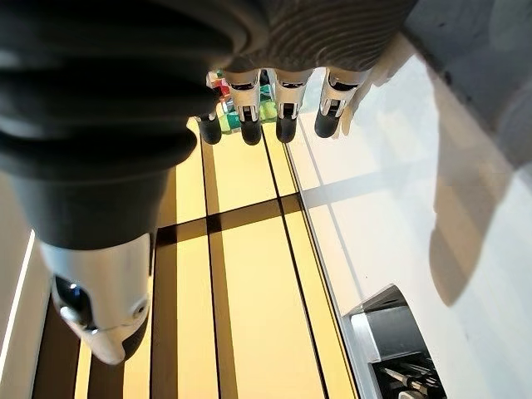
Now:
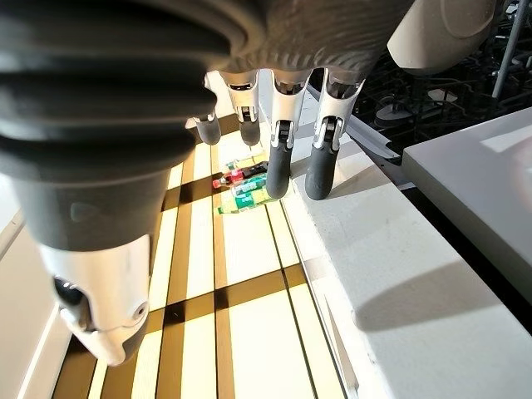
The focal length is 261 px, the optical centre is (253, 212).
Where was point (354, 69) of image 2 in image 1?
on the gripper
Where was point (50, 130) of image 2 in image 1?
on the gripper
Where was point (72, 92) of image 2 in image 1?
on the gripper
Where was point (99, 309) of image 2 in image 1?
on the gripper
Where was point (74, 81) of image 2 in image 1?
on the gripper
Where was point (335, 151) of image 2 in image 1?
moved
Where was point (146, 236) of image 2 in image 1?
on the gripper
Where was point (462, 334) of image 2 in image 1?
out of view
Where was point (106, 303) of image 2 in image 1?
on the gripper
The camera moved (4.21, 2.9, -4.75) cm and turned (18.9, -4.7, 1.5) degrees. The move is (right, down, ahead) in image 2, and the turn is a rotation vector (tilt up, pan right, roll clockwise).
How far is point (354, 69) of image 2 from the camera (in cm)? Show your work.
In image 1: it moves with the camera, so can't triangulate
Depth ~ 8.5 cm
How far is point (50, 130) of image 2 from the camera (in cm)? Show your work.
In image 1: it moves with the camera, so can't triangulate
Depth ~ 4.9 cm
